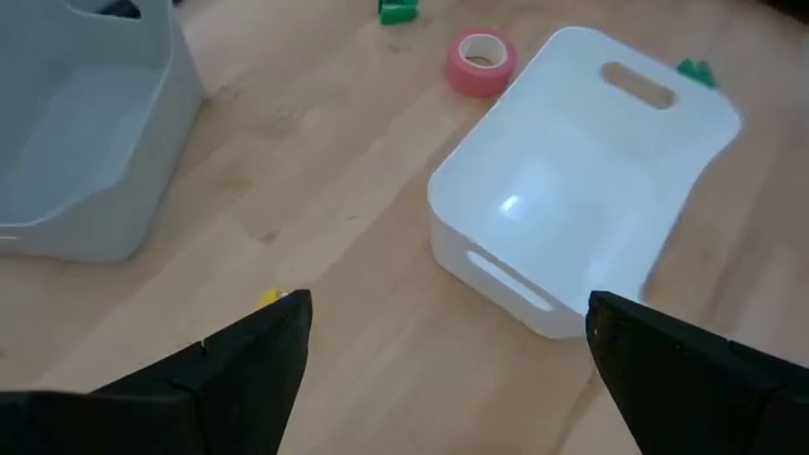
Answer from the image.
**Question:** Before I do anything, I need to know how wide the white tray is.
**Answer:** 14.0 cm

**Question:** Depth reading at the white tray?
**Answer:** 32.9 cm

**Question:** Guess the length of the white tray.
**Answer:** 20.5 cm

